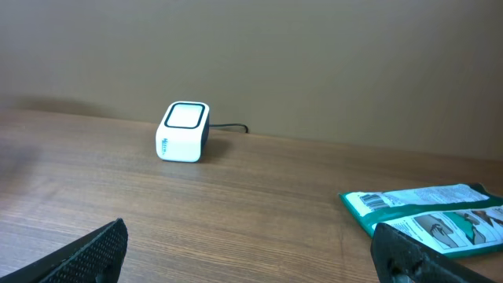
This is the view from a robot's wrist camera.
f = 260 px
- Euclidean distance to the scanner at pixel (182, 130) from fingertips: 42 cm
- left or right the large green packet at pixel (424, 207): right
